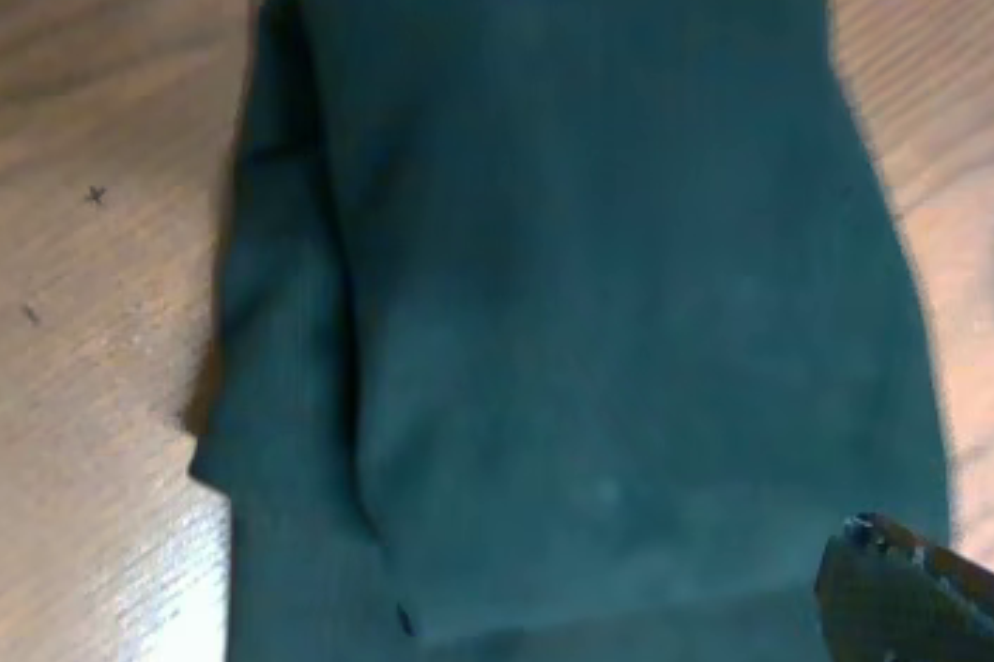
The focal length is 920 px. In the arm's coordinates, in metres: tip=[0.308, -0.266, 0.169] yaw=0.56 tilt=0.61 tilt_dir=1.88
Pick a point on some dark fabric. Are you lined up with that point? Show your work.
Dark fabric: at (573, 401)
Where the gripper would land if lowered vertically: (293, 445)
Gap right in the picture ≈ 0.074 m
Gap up in the picture ≈ 0.013 m
Picture right, in the arm's axes = (cos(yaw), sin(yaw)) = (cos(0.56), sin(0.56)) = (0.847, 0.531)
Picture up, in the arm's axes = (-sin(yaw), cos(yaw)) = (-0.531, 0.847)
Move = gap right × picture right + gap up × picture up = 0.074 × (0.847, 0.531) + 0.013 × (-0.531, 0.847) = (0.056, 0.050) m
Target = tip + move = (0.308, -0.266) + (0.056, 0.050) = (0.364, -0.216) m
Distance to move = √(0.056² + 0.050²) = 0.075 m
Lined up (within 0.02 m)? 0.075 ≥ 0.02, so no
